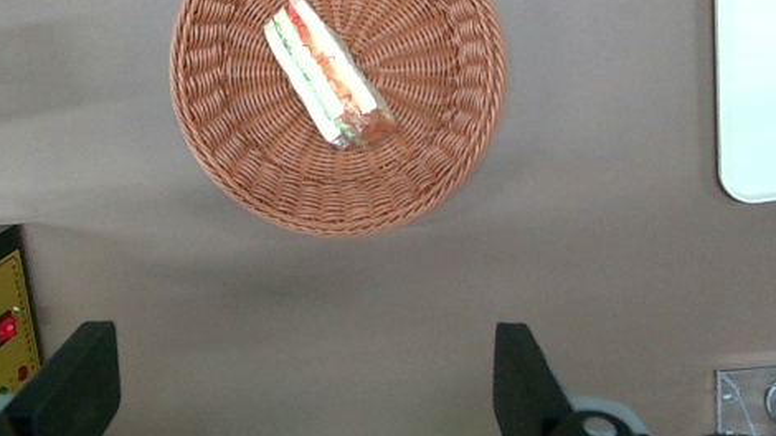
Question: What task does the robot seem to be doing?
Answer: It seems to be picking up the sandwich from the basket or placing it there.

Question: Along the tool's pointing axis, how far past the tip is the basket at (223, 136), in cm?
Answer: Approx. 43.4 cm

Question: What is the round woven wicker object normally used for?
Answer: It is normally used for holding or carrying things such as food.

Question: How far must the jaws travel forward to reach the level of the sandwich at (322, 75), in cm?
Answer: Approx. 36.7 cm

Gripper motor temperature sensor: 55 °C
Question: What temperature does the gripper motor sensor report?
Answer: 55 °C

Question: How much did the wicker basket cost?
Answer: Can't tell from the photo.

